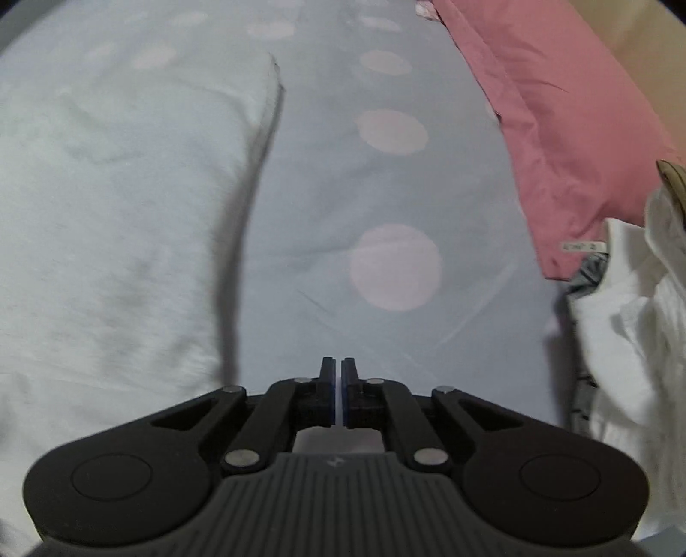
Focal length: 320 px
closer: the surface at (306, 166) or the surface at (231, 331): surface at (231, 331)
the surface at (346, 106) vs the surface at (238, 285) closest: surface at (238, 285)
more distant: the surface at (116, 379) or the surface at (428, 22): surface at (428, 22)
